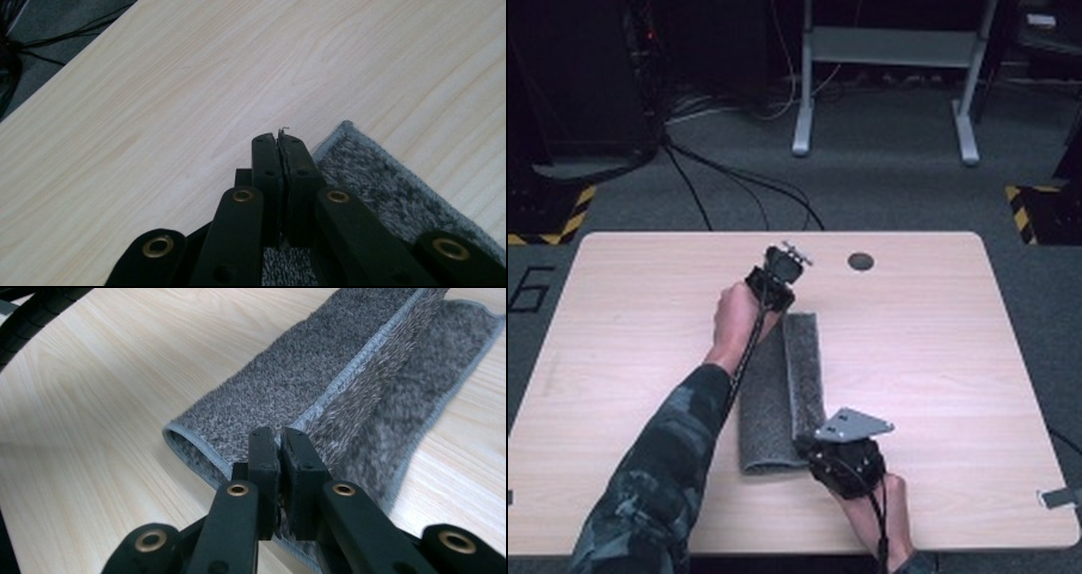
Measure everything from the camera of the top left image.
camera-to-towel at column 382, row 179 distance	14.3cm
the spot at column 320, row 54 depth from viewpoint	17.9cm
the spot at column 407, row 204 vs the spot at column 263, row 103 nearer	The spot at column 407, row 204
